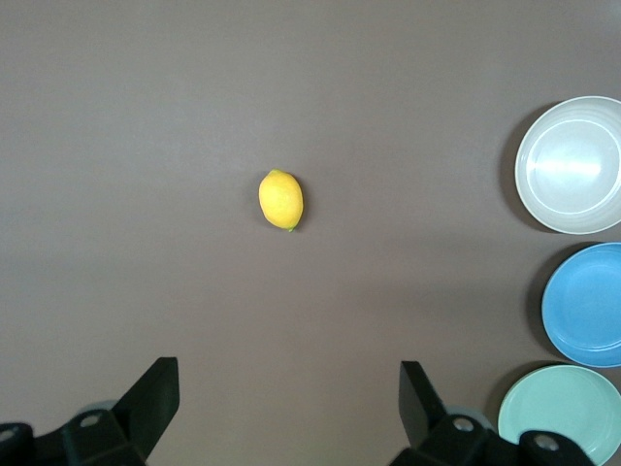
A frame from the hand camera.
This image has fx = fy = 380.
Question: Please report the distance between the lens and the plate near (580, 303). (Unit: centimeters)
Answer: 58.5 cm.

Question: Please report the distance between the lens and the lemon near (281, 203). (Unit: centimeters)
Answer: 54.0 cm.

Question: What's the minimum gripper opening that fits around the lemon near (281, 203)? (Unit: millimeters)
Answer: 65 mm.

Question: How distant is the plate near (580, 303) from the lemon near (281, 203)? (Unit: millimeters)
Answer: 491 mm.

